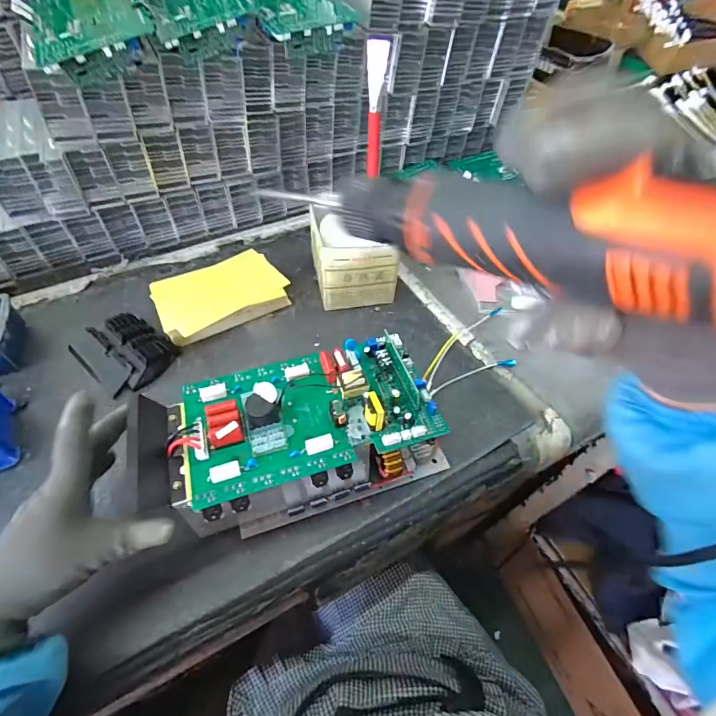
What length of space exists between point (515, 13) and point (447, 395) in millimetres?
643

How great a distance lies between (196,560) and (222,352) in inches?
9.95

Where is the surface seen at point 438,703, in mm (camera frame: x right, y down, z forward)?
(71, 304, 361)

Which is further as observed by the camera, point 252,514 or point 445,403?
point 445,403

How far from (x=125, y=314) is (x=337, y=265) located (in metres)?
0.29

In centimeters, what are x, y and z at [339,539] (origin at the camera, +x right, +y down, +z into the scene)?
(-1.8, 17.9, 40.4)

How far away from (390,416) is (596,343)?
0.770ft

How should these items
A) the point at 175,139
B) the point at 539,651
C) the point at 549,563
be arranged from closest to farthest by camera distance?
the point at 175,139 → the point at 549,563 → the point at 539,651

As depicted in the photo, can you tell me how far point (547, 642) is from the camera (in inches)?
37.25

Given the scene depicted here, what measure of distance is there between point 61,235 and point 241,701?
2.148 ft

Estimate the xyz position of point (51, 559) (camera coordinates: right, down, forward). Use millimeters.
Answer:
(-218, 143, 292)

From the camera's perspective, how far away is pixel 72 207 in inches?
22.91

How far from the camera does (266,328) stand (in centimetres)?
57.0

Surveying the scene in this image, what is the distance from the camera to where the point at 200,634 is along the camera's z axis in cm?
35.6

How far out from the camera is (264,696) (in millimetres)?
453

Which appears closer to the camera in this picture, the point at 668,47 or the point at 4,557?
the point at 4,557

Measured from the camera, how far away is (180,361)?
0.53 meters

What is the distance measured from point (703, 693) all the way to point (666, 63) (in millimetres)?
1404

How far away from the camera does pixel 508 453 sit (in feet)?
1.54

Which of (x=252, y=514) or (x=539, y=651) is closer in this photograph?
(x=252, y=514)

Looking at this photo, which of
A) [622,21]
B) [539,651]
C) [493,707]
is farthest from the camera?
[622,21]

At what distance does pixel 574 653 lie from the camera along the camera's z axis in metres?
0.87

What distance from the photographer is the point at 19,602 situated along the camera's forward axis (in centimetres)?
28.0
